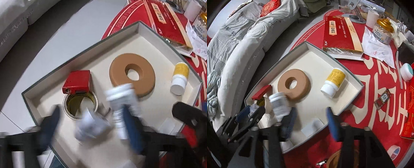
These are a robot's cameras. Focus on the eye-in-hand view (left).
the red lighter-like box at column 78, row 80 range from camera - 15 centimetres
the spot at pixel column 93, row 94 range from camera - 16 centimetres
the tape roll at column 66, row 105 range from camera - 15 centimetres
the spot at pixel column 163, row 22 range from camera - 27 centimetres
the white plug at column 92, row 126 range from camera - 14 centimetres
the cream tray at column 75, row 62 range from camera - 19 centimetres
